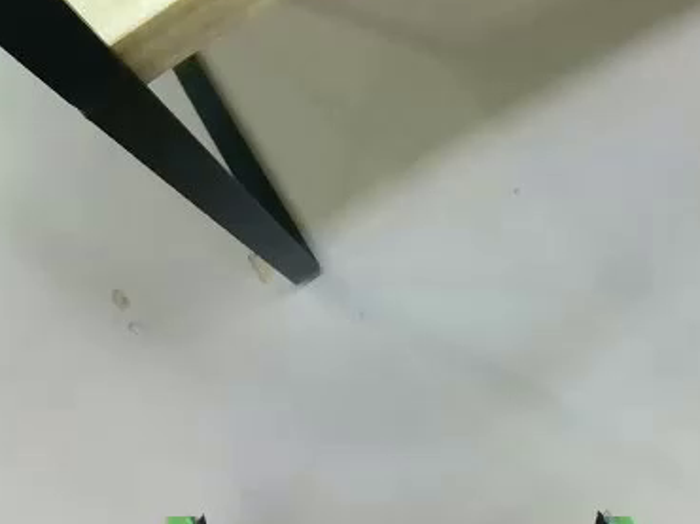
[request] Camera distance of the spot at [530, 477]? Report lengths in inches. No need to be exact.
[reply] 9 in
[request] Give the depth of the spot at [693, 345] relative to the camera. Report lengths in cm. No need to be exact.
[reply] 22 cm
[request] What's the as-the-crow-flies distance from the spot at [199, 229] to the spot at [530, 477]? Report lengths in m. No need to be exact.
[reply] 0.16 m
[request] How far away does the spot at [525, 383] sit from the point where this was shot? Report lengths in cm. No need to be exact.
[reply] 23 cm
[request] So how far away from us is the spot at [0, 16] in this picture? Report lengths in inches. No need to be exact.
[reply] 3 in
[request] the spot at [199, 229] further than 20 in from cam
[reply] No
